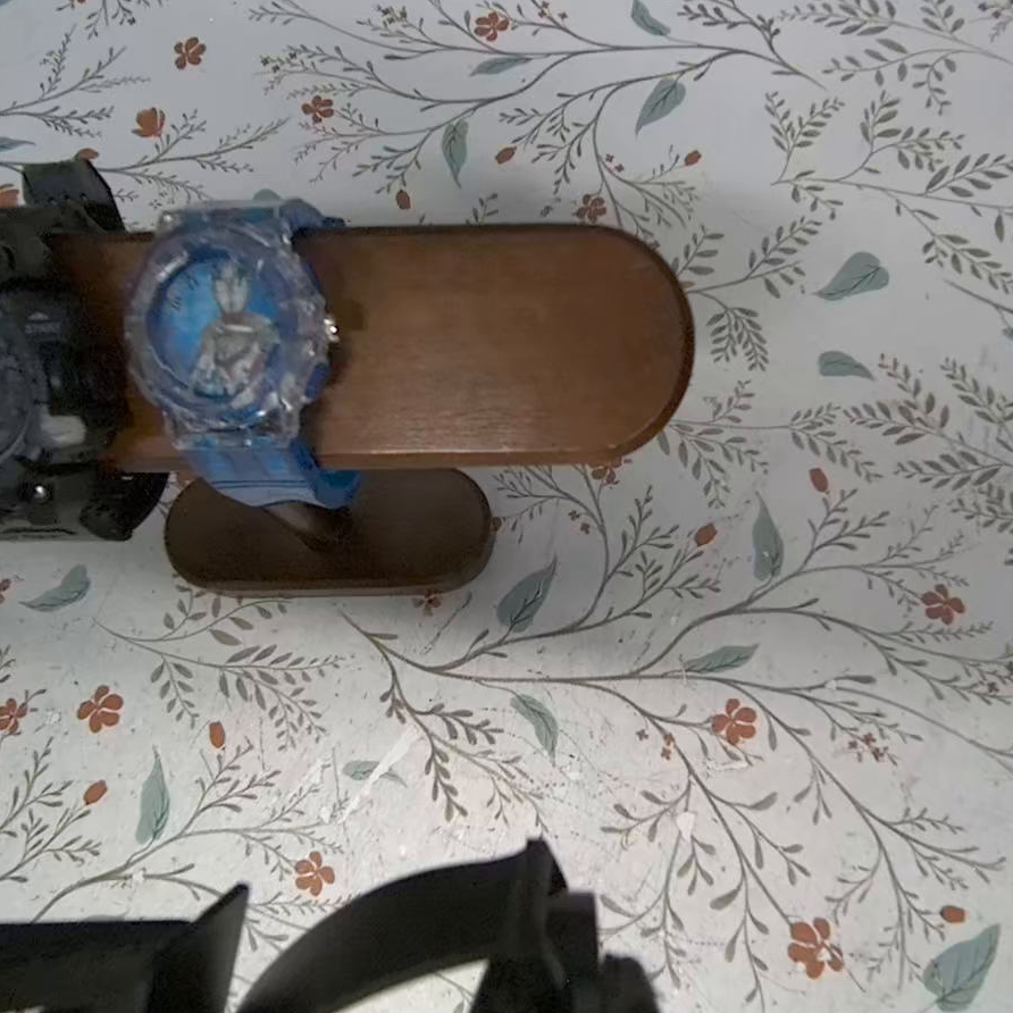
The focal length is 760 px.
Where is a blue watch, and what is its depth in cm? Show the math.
Location: (232, 332)
Endpoints: (130, 367), (327, 351)
Apparent size = sqrt((327 - 130)**2 + (367 - 351)**2) = 198 px
True size ~ 3.8 cm
Depth = focal length * true size / apparent size = 760 * 3.8 / 198 = 14.6 cm
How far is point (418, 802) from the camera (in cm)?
28.5
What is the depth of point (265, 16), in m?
0.37
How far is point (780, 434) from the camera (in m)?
0.31
